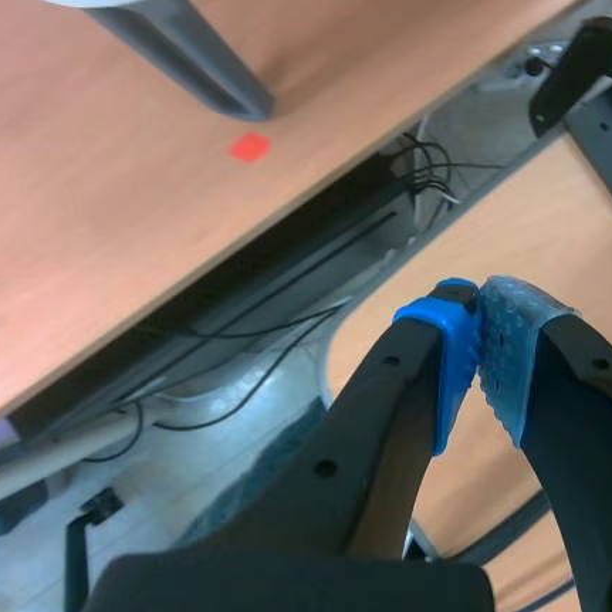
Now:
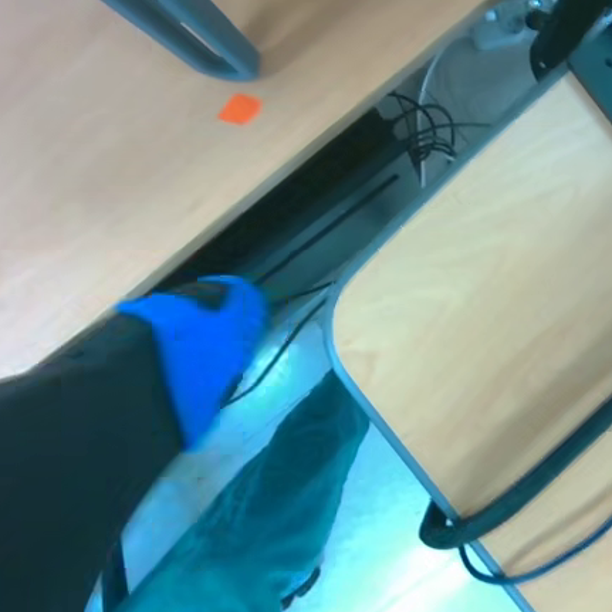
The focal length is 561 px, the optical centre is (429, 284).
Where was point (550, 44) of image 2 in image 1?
[548, 100]
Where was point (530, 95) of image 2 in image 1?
[530, 151]
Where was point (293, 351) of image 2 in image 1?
[278, 376]
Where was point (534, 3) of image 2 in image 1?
[534, 51]
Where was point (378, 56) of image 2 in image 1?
[386, 105]
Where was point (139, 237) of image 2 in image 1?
[142, 264]
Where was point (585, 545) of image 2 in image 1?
[562, 591]
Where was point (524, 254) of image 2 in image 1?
hidden
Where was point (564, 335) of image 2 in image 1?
hidden
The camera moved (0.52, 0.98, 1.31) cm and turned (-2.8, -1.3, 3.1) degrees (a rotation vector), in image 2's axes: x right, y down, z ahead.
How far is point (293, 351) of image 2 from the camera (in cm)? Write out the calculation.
Same point in image 1: (278, 376)
Lens distortion: small
Corrected for the turn = (278, 376) rotated by (2.8, 1.3, -3.1) degrees = (297, 355)
Parallax in x = 297 - 293 = 4 px, too small to triangulate
Depth ~ 115.2 cm
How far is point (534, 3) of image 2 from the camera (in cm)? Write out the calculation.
Same point in image 1: (534, 51)
Lens distortion: small
Corrected for the turn = (534, 51) rotated by (2.8, 1.3, -3.1) degrees = (536, 11)
Parallax in y = 11 - 3 = 8 px, too small to triangulate
Depth ~ 103.4 cm
